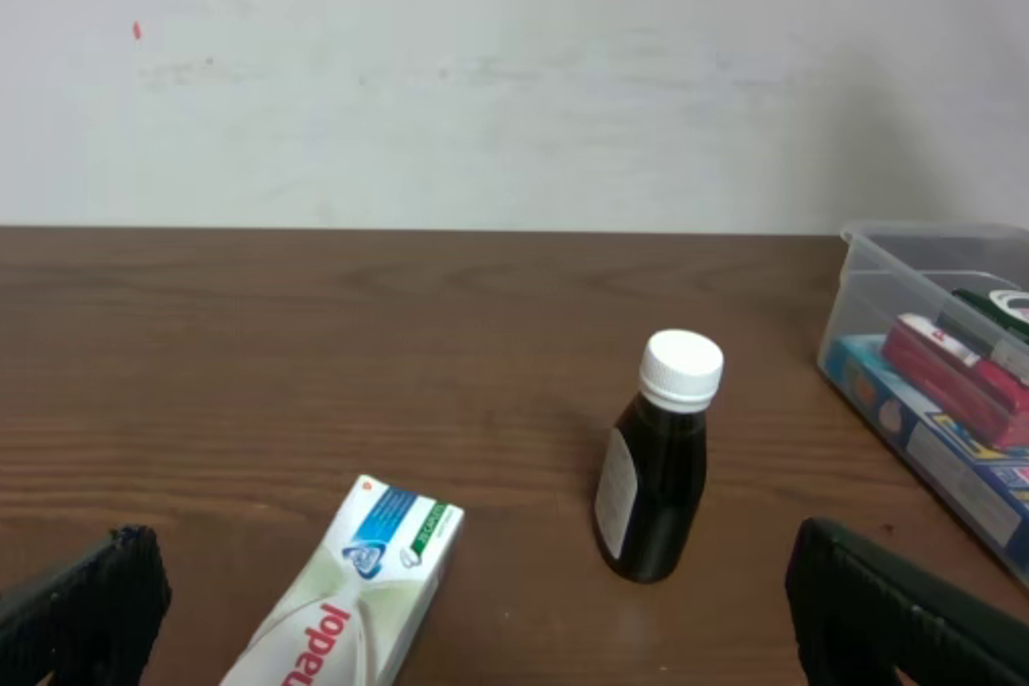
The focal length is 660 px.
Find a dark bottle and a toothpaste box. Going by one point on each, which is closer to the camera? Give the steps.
Dark bottle: at (652, 473), depth: about 26.8 cm
Toothpaste box: at (337, 632), depth: about 23.6 cm
Compare the depths: 23.6 < 26.8
Closer to the camera: toothpaste box
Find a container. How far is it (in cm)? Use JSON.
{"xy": [1021, 490], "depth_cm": 29.8}
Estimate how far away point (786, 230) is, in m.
0.647
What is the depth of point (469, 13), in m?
0.530
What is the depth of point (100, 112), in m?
0.555
